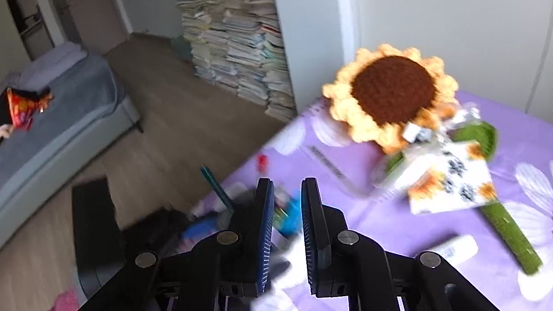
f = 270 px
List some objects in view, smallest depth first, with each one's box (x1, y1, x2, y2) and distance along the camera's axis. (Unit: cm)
white eraser: [429, 235, 478, 266], 21.1 cm
crochet sunflower: [322, 44, 458, 153], 35.5 cm

